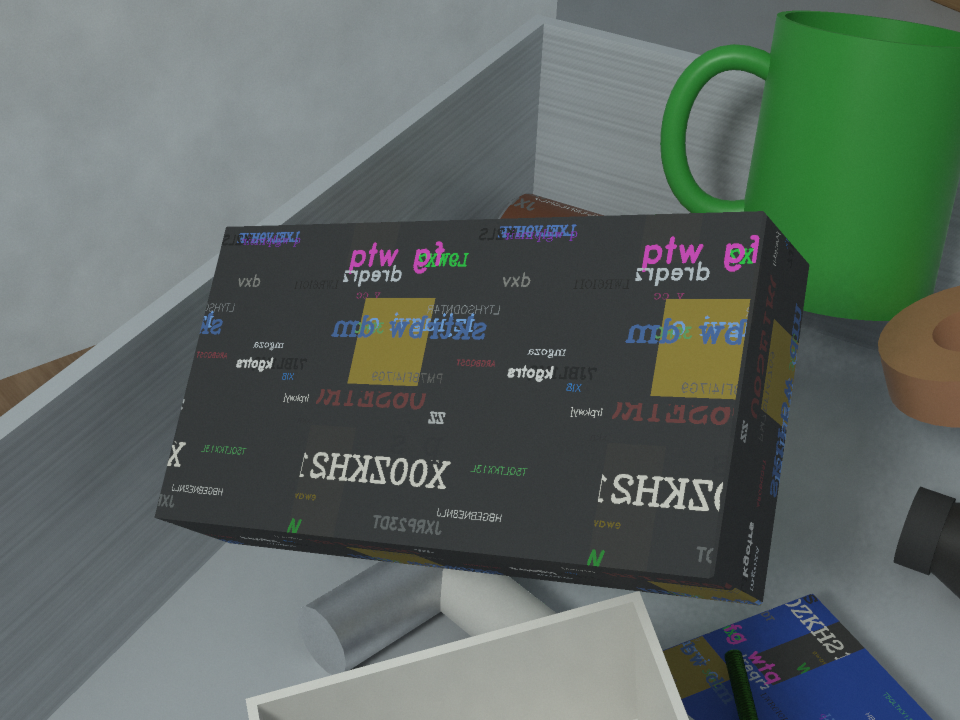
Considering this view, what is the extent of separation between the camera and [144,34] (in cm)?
79.9

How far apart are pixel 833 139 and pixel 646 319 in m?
0.199

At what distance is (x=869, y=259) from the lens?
1.807 feet

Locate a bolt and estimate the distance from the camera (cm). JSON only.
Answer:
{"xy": [740, 685], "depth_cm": 47.7}

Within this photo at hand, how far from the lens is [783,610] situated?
518mm

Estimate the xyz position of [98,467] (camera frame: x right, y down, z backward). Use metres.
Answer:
(-0.122, 0.034, -0.475)

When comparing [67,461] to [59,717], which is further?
[59,717]

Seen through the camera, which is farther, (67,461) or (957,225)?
(957,225)

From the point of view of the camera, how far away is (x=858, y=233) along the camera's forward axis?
0.548m

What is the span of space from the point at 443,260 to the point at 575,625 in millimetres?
106

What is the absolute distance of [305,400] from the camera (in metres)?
0.421

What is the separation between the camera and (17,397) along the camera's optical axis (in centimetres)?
63.7

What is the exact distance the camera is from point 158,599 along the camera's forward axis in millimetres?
534

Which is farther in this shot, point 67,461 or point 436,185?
point 436,185

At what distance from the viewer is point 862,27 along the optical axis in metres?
0.595

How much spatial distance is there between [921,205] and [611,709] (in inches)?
9.21

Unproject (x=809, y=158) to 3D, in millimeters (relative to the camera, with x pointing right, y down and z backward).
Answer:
(121, -74, -547)

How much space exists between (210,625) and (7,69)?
1.192 ft
